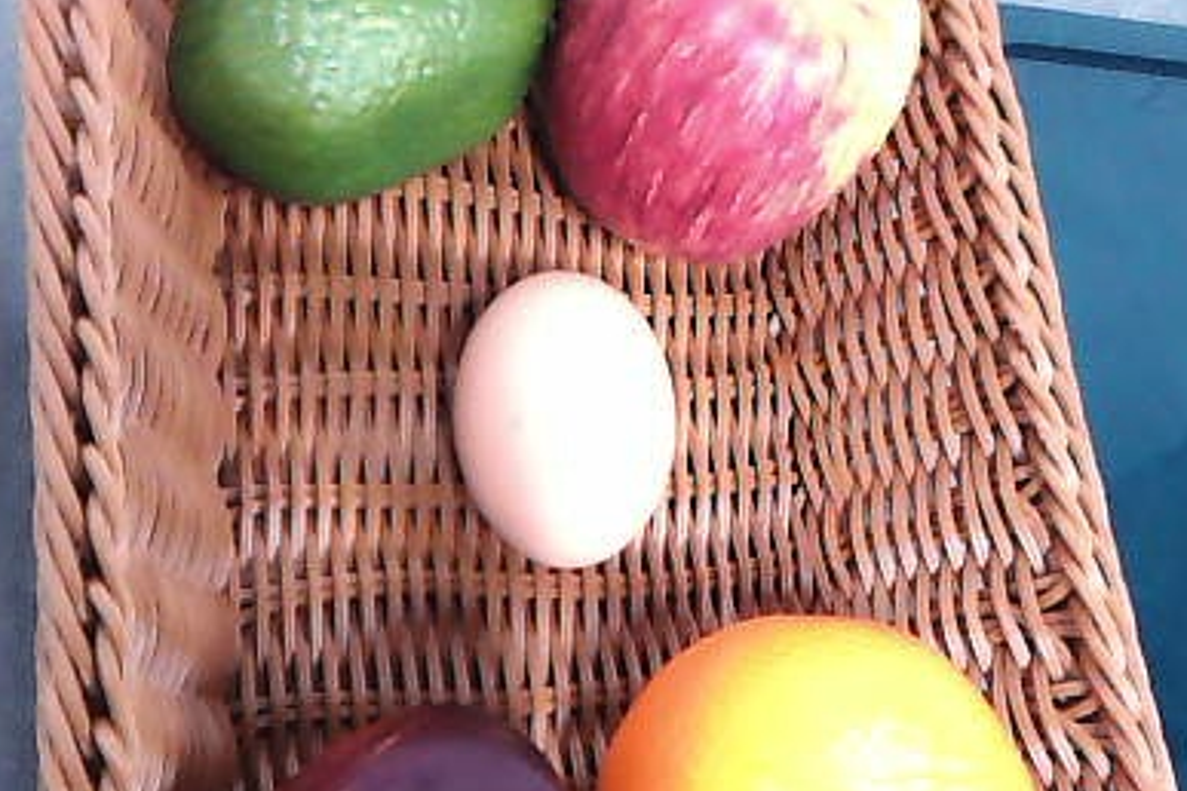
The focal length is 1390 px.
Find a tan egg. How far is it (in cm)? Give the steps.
Pixel: (562, 397)
Endpoints: (564, 274), (564, 565)
Size in pixels = 565 - 274 = 291 px
Actual size ≈ 5.7 cm
Depth = focal length × actual size / size in pixels = 1390 × 5.7 / 291 = 27.2 cm
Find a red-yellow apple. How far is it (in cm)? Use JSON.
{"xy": [740, 22], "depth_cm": 25.7}
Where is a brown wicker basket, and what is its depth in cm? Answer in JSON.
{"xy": [271, 565], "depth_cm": 27.3}
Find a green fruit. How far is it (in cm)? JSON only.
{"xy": [360, 38], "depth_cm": 25.1}
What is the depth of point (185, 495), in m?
0.25
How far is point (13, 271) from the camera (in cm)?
28.6
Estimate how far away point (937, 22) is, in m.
0.30
